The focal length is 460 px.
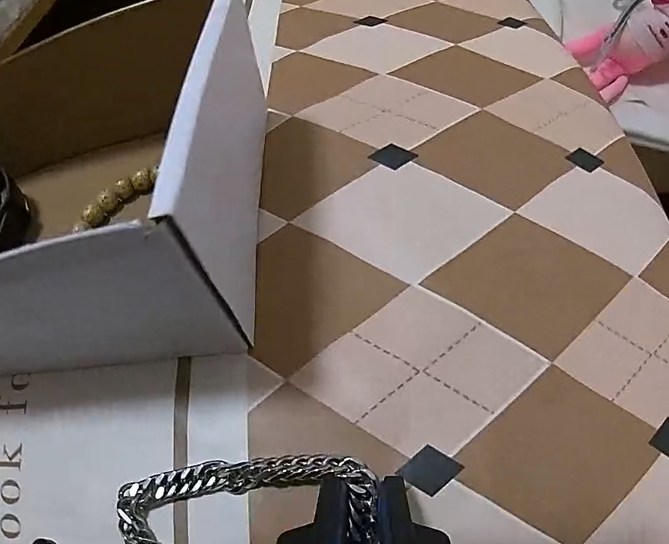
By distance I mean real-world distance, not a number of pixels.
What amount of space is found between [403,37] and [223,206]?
6.71 inches

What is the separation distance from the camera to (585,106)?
0.195 meters

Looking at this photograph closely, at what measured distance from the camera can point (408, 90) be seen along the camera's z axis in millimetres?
204

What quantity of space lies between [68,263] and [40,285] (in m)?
0.015

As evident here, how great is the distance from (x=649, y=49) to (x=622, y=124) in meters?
0.166

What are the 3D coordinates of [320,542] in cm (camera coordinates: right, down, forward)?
(-0.4, 5.6, 8.5)

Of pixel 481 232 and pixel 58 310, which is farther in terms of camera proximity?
pixel 481 232

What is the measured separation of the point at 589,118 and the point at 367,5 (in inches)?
5.91

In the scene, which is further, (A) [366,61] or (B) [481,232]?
(A) [366,61]

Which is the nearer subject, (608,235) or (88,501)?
(88,501)

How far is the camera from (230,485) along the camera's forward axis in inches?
4.81

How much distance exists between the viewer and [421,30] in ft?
0.771

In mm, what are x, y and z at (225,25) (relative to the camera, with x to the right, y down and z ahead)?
(-33, -77, 125)

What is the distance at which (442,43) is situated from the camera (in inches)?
8.90

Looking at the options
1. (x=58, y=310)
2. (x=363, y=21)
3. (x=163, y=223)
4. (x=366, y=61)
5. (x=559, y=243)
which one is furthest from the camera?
(x=363, y=21)

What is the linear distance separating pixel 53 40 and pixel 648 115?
71.9 centimetres

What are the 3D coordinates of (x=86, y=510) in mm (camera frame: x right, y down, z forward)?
(-83, 73, 121)

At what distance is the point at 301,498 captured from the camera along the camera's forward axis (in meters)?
0.119

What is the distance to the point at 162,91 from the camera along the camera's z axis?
184mm

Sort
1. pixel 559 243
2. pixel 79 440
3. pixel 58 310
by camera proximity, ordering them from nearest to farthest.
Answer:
1. pixel 58 310
2. pixel 79 440
3. pixel 559 243

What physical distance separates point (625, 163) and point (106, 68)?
225mm

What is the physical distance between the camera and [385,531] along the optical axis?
0.290 feet

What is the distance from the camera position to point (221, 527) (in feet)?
0.380
